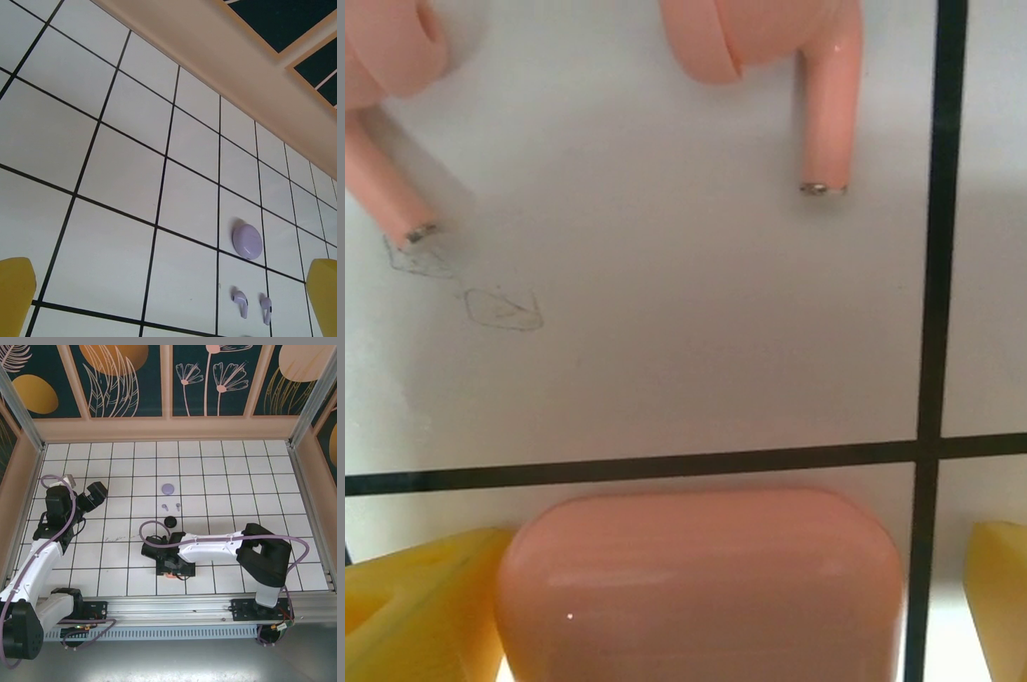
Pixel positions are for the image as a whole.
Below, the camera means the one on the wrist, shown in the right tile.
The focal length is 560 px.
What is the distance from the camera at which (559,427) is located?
88 mm

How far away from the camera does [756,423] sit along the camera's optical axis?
8.6cm

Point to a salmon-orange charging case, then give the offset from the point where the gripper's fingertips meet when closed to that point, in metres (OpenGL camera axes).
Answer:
[701,590], offset (-0.007, 0.001, 0.016)

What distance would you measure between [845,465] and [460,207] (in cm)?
6.8

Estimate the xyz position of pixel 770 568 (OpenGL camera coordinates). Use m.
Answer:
(0.012, -0.031, -0.076)

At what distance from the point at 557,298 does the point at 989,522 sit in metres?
0.075

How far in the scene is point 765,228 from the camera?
7.6 cm

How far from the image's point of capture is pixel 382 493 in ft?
0.311

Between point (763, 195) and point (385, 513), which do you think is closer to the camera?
point (763, 195)

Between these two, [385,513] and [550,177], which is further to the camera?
[385,513]

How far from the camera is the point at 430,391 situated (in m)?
0.088

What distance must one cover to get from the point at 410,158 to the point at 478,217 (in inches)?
0.44

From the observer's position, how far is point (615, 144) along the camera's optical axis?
7.4 cm

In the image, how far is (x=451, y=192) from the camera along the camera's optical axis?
0.077 meters

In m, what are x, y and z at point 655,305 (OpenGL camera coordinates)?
(-0.004, 0.005, -0.081)

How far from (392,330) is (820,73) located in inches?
2.70

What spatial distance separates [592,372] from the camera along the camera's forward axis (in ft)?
0.279
